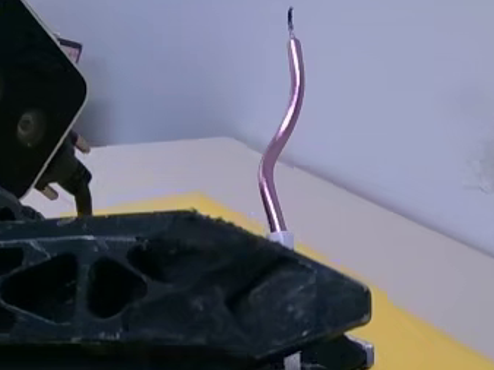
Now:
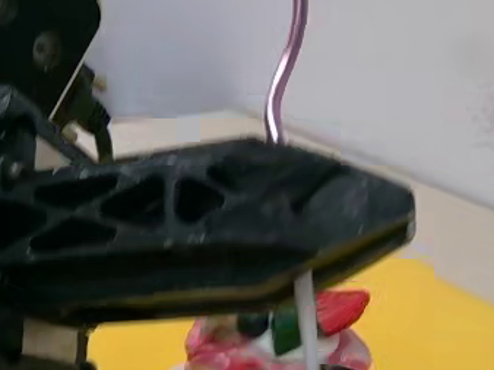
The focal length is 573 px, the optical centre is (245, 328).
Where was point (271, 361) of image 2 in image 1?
out of view
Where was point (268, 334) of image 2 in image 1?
out of view
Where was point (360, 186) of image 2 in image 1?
moved
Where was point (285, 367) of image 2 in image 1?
out of view
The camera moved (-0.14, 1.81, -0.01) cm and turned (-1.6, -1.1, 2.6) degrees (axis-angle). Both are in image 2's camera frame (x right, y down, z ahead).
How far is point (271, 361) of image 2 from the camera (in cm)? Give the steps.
In image 1: out of view, so can't triangulate
Depth ≈ 23.1 cm
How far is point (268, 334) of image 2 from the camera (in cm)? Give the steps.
In image 1: out of view, so can't triangulate
Depth ≈ 24.0 cm
